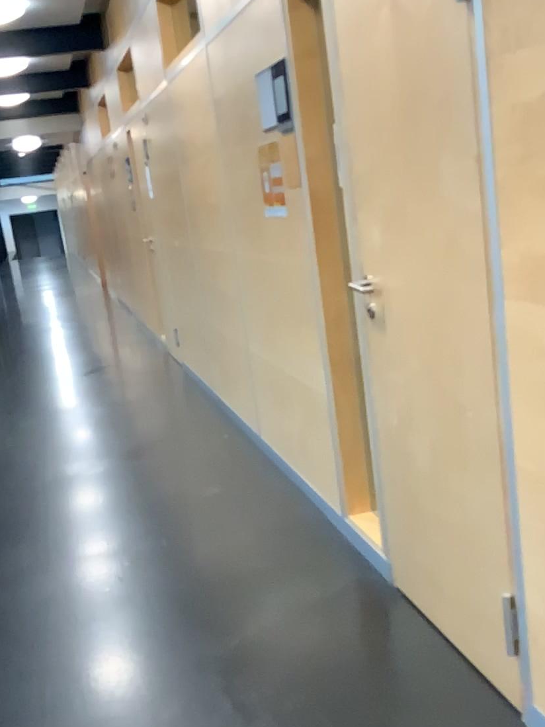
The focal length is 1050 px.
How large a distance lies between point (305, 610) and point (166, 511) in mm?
1386

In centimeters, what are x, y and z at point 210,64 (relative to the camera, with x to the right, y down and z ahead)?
(-28, -136, 493)

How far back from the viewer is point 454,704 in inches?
105

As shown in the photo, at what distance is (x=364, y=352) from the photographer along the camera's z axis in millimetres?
3467

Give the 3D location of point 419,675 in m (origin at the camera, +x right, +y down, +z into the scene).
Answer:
(0.41, 0.86, 2.84)

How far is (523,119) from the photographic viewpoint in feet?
6.86

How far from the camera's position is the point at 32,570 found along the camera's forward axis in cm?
411

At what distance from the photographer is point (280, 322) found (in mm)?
4468

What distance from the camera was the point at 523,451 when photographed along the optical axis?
92.1 inches

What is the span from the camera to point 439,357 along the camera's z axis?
274 centimetres

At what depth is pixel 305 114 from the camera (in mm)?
3810

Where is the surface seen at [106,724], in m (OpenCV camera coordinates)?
(-0.45, 0.99, 2.80)

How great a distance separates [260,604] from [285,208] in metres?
1.58

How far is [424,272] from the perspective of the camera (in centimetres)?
273
